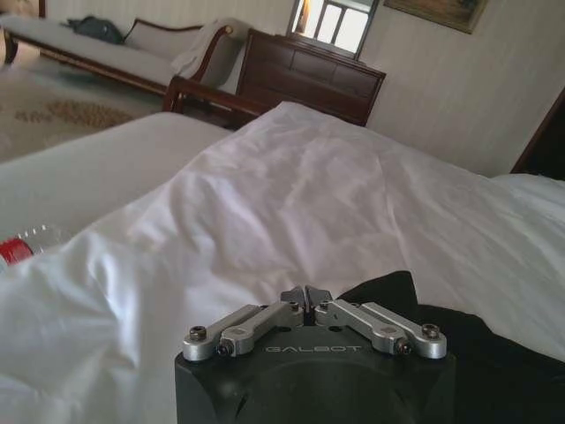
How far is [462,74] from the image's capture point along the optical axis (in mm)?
3096

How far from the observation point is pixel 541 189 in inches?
54.48

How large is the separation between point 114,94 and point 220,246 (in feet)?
10.225

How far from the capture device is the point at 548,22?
9.394 ft

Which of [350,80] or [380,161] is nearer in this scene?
[380,161]

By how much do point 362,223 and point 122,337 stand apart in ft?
1.431

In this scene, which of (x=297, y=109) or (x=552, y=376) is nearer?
(x=552, y=376)

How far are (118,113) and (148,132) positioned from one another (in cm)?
166.8

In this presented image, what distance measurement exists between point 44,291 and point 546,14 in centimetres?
387.1

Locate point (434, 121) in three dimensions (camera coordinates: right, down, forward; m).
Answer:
(1.419, -0.901, 3.276)

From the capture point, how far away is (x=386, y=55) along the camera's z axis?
3.108 metres

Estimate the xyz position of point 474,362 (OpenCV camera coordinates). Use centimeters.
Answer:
(21.1, 16.2, 38.4)

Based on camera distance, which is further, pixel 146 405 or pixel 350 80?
pixel 350 80

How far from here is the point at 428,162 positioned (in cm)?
127.5

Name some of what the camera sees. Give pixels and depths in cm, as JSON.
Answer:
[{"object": "black fabric", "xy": [459, 340], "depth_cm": 40.5}]

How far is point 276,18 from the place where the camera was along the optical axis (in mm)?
3085

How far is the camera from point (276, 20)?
10.153 ft

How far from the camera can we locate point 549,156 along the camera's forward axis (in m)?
3.095
